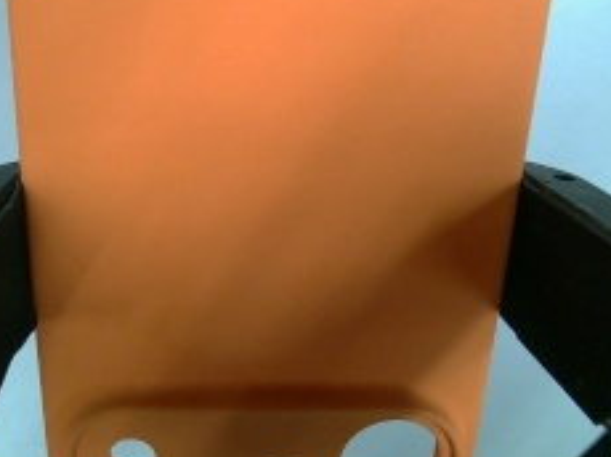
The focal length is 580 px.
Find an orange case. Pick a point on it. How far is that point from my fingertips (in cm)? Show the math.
Where the fingertips would meet: at (280, 227), depth: about 11.2 cm
Orange case: at (277, 25), depth: about 7.5 cm
Forward = object depth - fingertip depth = 7.5 - 11.2 = -3.7 cm
Right of the fingertips: about -0.4 cm
Down from the fingertips: about -2.8 cm
Distance = sqrt(forward^2 + right^2 + down^2) = sqrt((-3.7)^2 + (-0.4)^2 + (-2.8)^2) = 4.7 cm
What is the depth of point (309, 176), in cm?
8.0
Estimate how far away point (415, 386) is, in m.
0.089
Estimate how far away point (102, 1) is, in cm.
7.4
